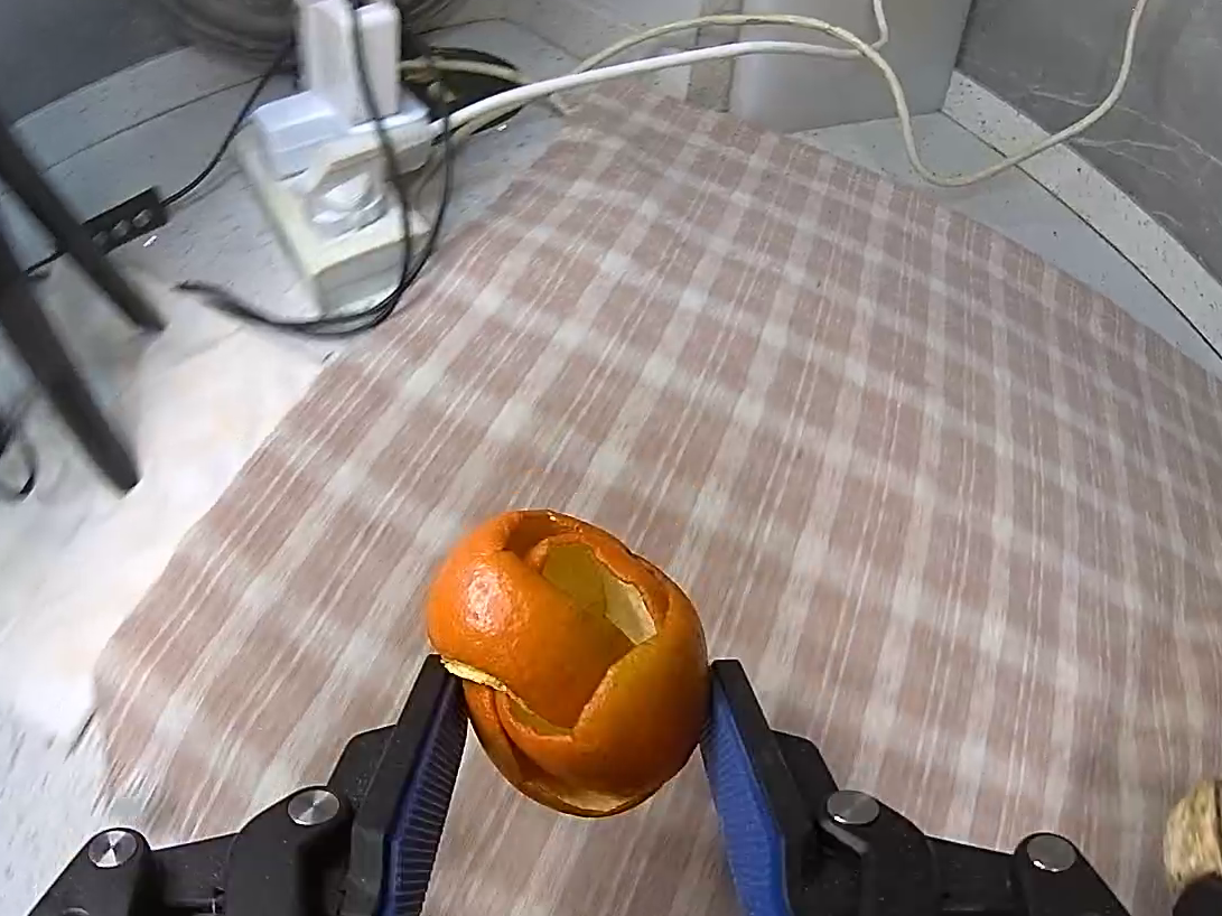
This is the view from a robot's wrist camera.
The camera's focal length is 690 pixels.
Toward the power strip, the checked cloth at (854, 422) must move in the image in this vertical direction: up.
the orange peel is the destination; in depth from the camera, the power strip goes closer
the depth move for the checked cloth at (854, 422) to reach the orange peel, relative to the camera, is closer
Looking at the image, the orange peel is positioned relative to the power strip in this vertical direction: down.
